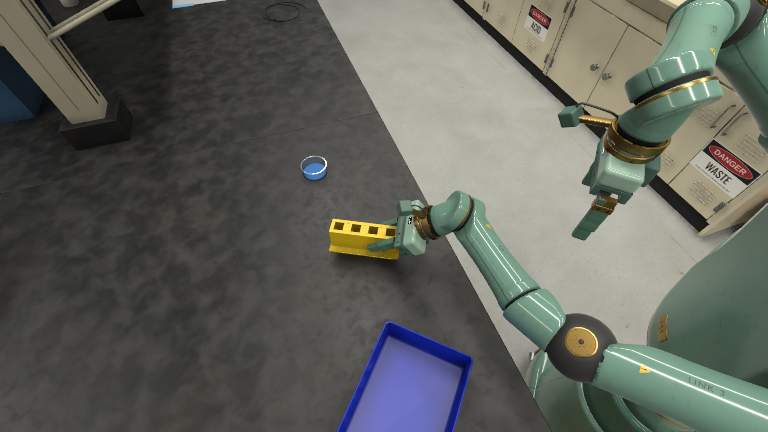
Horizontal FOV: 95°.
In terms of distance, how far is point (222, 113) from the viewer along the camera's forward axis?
1146 millimetres

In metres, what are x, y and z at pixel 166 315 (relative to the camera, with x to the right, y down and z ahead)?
(-0.456, 0.209, 0.743)

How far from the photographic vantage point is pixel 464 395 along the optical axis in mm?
655

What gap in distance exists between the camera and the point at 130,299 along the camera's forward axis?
764 millimetres

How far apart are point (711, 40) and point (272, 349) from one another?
82.0 cm

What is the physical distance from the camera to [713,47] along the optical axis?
0.412 meters

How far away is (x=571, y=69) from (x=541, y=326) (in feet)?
8.170

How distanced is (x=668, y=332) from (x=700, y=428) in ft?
1.114

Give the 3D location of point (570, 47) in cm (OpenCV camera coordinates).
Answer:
(126.0, -113.8, 239.2)

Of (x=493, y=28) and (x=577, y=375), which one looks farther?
(x=493, y=28)

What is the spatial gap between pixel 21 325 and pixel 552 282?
190.1cm

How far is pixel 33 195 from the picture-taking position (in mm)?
937

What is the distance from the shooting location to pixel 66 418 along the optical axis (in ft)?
2.066

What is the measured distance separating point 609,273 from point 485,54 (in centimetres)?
211.9

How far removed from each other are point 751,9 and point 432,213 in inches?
21.51

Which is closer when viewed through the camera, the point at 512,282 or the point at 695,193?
the point at 512,282

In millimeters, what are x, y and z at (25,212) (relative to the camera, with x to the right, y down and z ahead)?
(-914, -9, 903)

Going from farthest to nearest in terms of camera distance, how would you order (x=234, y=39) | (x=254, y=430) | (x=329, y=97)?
(x=234, y=39) → (x=329, y=97) → (x=254, y=430)

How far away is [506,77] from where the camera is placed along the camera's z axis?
2848mm

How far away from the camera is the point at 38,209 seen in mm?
909

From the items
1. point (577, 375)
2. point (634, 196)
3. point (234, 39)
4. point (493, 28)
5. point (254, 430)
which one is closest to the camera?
point (577, 375)

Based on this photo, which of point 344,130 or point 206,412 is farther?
point 344,130

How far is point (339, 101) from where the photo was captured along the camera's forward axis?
1.187m
